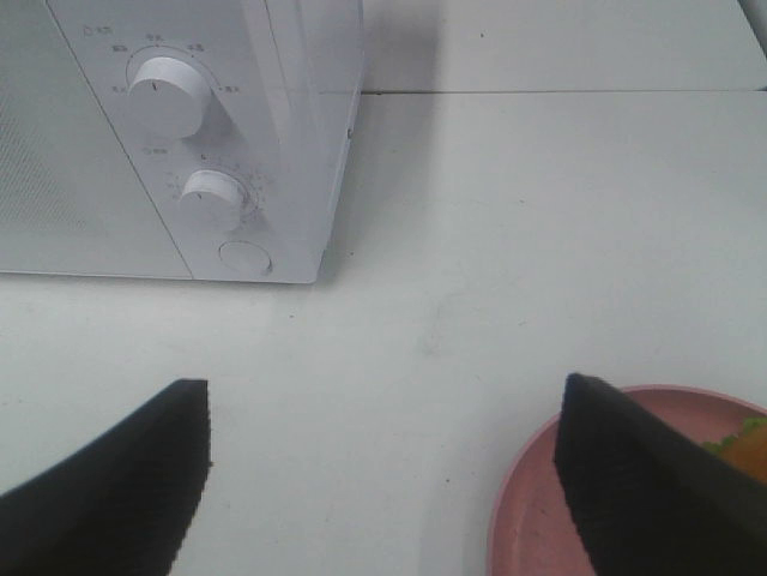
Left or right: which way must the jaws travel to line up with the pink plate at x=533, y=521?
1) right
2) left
1) right

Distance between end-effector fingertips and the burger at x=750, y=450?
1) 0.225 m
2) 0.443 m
1) 0.225 m

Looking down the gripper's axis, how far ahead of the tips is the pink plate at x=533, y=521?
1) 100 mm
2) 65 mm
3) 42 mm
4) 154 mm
4) 154 mm

